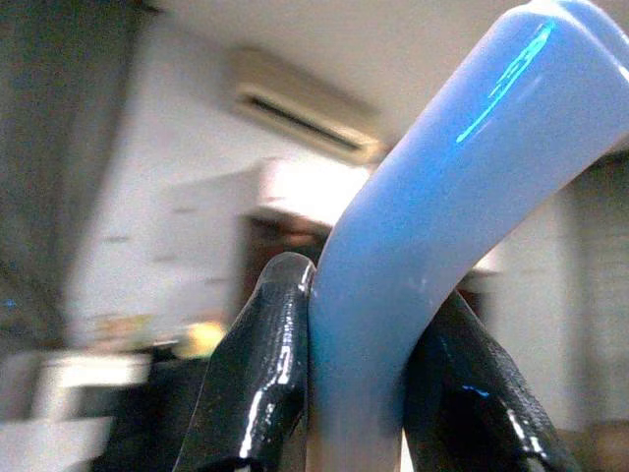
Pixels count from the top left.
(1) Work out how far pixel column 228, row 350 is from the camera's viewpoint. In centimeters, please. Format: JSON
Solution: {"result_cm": 6.1}
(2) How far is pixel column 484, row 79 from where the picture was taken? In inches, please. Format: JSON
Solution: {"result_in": 2.4}
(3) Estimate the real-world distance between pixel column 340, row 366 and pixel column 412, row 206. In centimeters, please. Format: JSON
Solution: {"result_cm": 3.0}
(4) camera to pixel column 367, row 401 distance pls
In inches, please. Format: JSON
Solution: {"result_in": 2.7}
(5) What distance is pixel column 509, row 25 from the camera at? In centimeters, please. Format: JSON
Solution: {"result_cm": 6.3}
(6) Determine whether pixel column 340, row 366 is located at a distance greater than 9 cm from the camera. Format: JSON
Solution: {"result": false}
